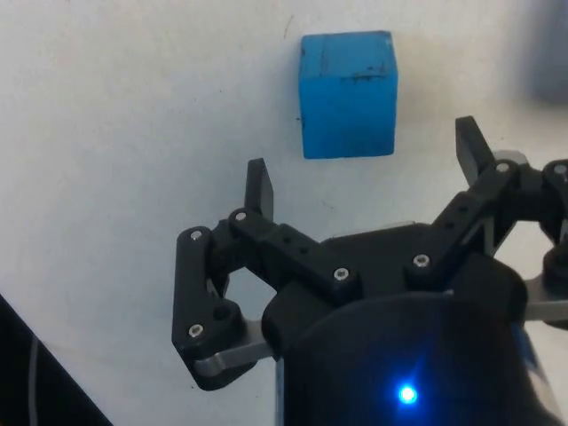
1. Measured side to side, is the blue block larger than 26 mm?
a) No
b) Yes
b)
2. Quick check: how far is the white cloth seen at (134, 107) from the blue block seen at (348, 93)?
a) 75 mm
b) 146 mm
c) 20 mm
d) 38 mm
b)
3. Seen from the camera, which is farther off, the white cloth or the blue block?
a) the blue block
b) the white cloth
b)
